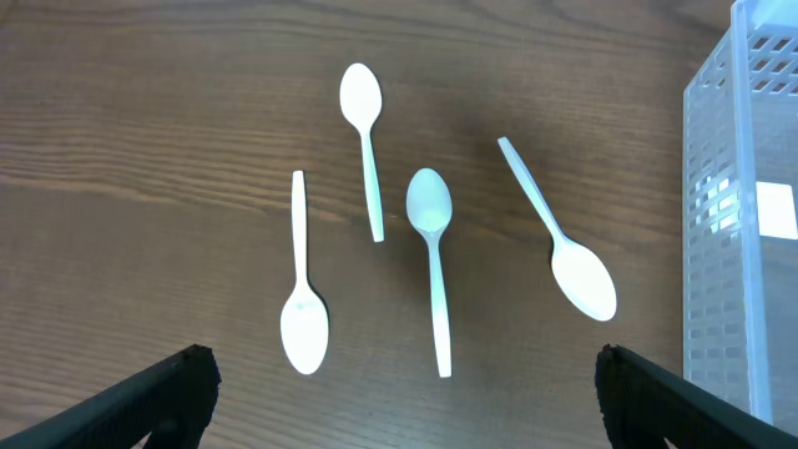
[request] Determine if the end effector, advanced 40 centimeters along its pointing direction, would still be short of the white spoon @ x=303, y=317. Write 1 for yes and 0 for no.
[reply] 0
[request] Which side of the fingers is the white spoon @ x=303, y=317 on, and how far over in cm?
[reply] left: 7.6 centimeters
